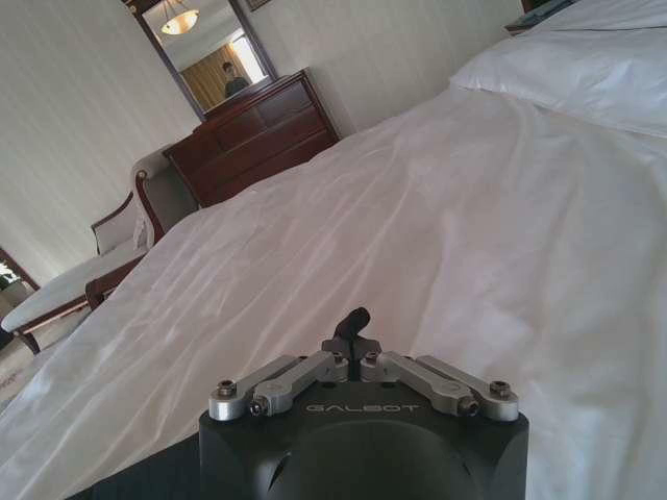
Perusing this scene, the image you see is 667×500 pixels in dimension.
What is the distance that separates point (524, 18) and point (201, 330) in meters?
1.92

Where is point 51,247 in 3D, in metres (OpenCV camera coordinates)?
(-2.573, -0.055, 3.751)

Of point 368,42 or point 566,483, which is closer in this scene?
point 566,483

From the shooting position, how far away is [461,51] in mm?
3016

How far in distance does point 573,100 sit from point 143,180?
8.658 feet

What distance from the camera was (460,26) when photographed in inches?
115.90

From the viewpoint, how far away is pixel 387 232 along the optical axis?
0.60 meters

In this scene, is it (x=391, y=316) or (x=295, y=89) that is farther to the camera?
(x=295, y=89)

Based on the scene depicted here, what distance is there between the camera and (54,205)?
3.57 meters

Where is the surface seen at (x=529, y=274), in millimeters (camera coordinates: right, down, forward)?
(197, 21, 397)

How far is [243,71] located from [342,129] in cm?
86.8

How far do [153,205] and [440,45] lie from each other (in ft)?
7.80

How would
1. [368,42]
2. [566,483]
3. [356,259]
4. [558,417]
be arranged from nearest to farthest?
1. [566,483]
2. [558,417]
3. [356,259]
4. [368,42]

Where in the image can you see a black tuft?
(356, 318)

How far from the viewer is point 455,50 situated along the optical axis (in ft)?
9.88

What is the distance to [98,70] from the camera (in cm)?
308.8

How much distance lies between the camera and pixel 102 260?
3305 millimetres

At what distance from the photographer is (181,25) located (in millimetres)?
2915
